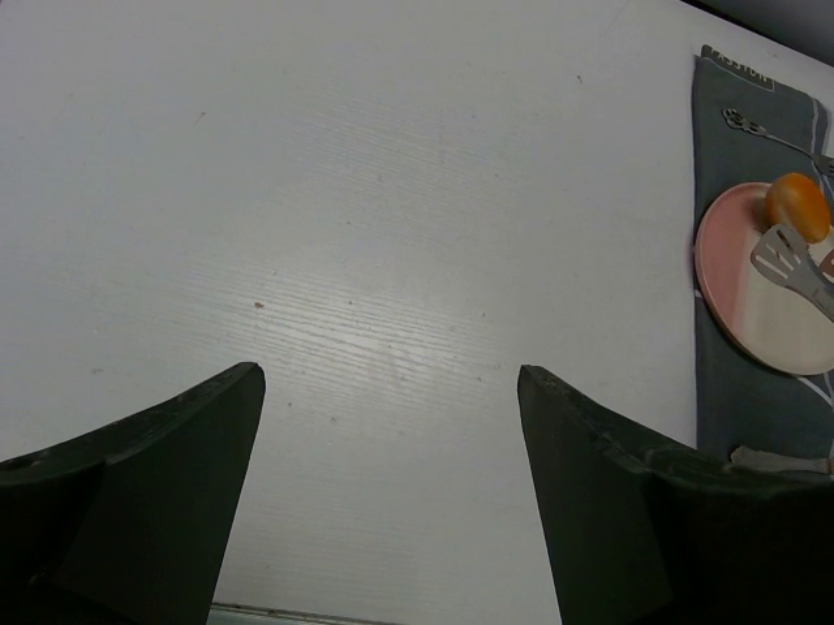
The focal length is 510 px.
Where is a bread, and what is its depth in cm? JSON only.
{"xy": [796, 205], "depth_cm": 52.3}
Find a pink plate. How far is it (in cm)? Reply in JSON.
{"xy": [743, 293], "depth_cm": 51.3}
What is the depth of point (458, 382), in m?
0.42
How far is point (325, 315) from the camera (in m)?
0.41
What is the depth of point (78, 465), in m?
0.07
